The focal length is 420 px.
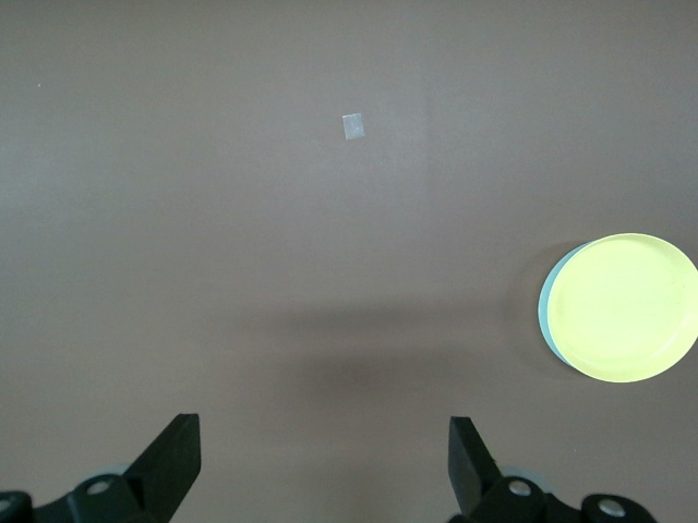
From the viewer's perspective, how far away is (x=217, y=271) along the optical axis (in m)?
0.57

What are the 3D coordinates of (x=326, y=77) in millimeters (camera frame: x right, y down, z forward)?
(-32, -233, 521)

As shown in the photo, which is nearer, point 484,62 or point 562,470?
point 484,62

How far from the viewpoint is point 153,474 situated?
11.5 centimetres

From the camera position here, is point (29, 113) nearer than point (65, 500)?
No

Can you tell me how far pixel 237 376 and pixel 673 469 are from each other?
609 mm

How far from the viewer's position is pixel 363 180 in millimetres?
537

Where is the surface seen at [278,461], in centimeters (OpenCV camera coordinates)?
(-10.6, 28.0, 60.4)

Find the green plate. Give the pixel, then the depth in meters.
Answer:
(554, 323), 0.536 meters

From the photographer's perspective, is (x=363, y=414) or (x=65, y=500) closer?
(x=65, y=500)

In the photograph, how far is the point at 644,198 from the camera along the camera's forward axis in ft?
1.71

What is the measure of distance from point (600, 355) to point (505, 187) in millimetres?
249

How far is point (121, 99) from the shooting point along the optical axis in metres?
0.54

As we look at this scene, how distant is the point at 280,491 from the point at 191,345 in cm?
25.0

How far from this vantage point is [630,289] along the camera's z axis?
1.726 ft

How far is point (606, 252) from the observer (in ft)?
1.70

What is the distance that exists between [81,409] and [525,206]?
0.68 meters

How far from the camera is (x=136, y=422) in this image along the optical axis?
0.61 m
